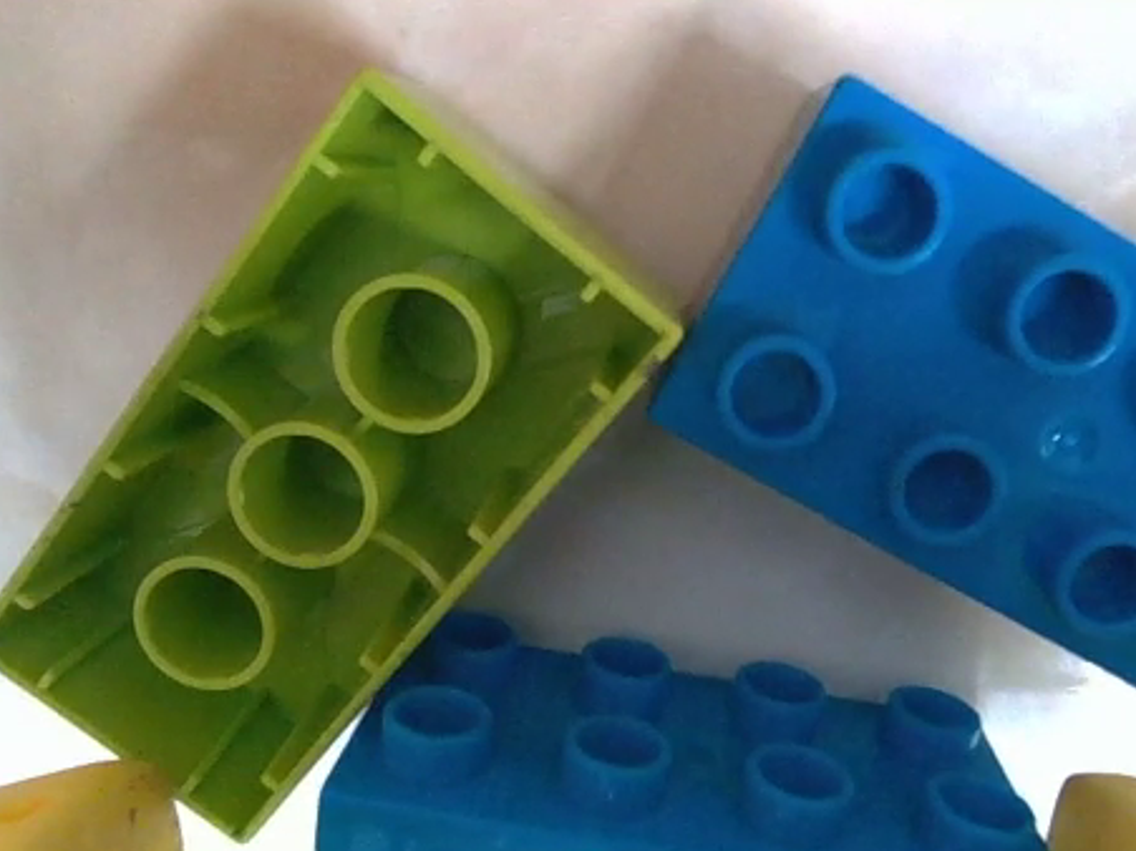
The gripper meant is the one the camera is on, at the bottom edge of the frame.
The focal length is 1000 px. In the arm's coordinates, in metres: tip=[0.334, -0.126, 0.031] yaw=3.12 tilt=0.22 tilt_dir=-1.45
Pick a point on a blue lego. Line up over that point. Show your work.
Blue lego: at (603, 837)
Going straight down, the gripper lands at: (613, 815)
Error right in the image: about 0.000 m
Error up in the image: about 0.005 m (measured in the arm's xy plane; from this camera angle, the point appears below the landing spot)
Image right, in the arm's axes = (cos(yaw), sin(yaw)) = (cos(3.12), sin(3.12)) = (-1.000, 0.022)
Image up, in the arm's axes = (-sin(yaw), cos(yaw)) = (-0.022, -1.000)
Move = error right * image right + error up * image up = 0.000 * (-1.000, 0.022) + 0.005 * (-0.022, -1.000) = (0.000, -0.005) m
Target = tip + move = (0.334, -0.126) + (0.000, -0.005) = (0.334, -0.131) m
Distance to move = sqrt(0.000^2 + (-0.005)^2) = 0.005 m
Lined up to begin with (within 0.02 m)? 0.005 < 0.02, so yes
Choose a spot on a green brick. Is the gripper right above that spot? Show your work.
Green brick: at (416, 343)
Going straight down, the gripper lands at: (613, 815)
Error right in the image: about -0.019 m
Error up in the image: about 0.043 m
Image right, in the arm's axes = (cos(yaw), sin(yaw)) = (cos(3.12), sin(3.12)) = (-1.000, 0.022)
Image up, in the arm's axes = (-sin(yaw), cos(yaw)) = (-0.022, -1.000)
Move = error right * image right + error up * image up = -0.019 * (-1.000, 0.022) + 0.043 * (-0.022, -1.000) = (0.018, -0.043) m
Target = tip + move = (0.334, -0.126) + (0.018, -0.043) = (0.352, -0.169) m
Distance to move = sqrt(0.018^2 + (-0.043)^2) = 0.047 m
Lined up (within 0.02 m)? 0.047 >= 0.02, so no
